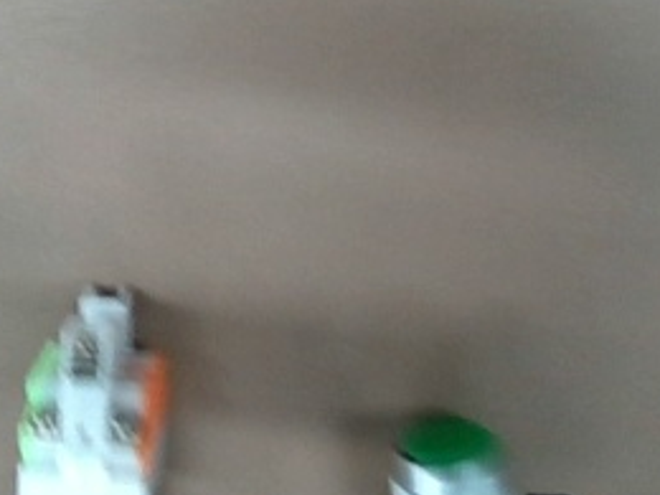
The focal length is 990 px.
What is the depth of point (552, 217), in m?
0.258
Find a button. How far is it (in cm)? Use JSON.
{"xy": [450, 442], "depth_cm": 25.6}
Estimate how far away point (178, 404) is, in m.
0.268
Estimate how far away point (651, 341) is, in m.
0.266
